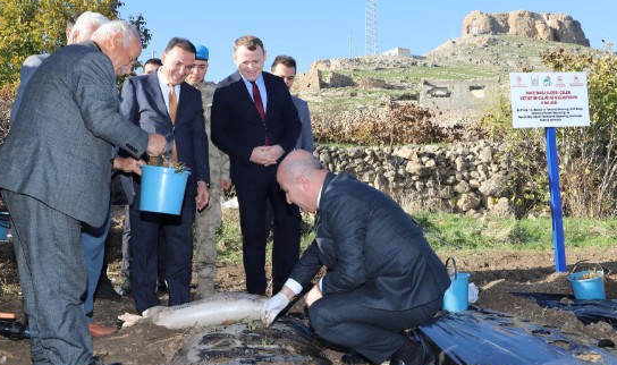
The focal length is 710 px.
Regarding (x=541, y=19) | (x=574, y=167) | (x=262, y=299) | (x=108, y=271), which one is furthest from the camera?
(x=541, y=19)

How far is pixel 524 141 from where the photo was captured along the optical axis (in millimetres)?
11384

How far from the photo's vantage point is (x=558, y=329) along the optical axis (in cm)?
333

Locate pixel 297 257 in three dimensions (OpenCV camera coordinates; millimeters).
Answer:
(-77, 541, 5073)

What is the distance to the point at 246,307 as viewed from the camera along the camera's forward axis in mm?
3874

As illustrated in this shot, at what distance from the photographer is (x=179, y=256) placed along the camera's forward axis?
4.46 meters

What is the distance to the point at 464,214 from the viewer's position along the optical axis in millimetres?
11306

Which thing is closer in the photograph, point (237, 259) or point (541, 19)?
point (237, 259)

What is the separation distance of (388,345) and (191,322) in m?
1.21

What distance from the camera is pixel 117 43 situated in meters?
3.29

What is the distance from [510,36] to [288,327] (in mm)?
72658

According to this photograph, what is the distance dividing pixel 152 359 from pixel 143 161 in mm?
1197

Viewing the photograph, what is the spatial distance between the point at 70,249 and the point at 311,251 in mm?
1108

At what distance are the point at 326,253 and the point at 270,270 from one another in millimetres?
4019

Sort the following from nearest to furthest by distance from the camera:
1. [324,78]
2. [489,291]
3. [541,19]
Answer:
[489,291]
[324,78]
[541,19]

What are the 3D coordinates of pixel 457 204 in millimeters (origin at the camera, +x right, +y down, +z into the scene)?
(2496, 370, 11831)

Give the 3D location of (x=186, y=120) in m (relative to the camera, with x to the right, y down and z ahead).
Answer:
(-0.79, -0.40, 4.62)

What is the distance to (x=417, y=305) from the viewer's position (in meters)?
3.13

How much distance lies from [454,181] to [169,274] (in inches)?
324

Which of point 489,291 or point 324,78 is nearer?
point 489,291

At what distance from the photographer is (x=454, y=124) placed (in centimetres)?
1570

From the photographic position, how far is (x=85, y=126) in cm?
316

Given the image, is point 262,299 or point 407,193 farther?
point 407,193
